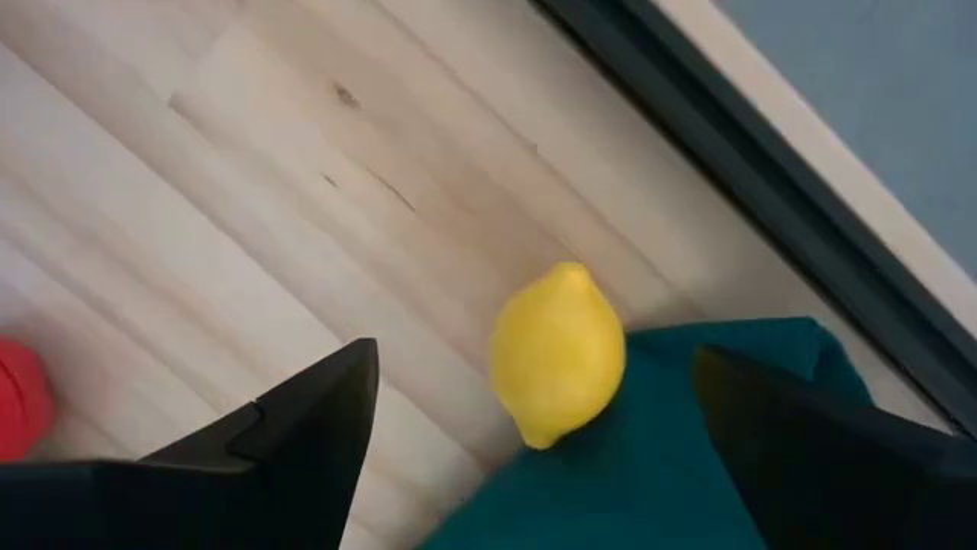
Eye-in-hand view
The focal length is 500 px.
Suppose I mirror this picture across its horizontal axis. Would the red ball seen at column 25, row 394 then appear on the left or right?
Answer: Left
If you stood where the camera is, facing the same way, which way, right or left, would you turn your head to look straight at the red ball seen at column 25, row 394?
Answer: Left
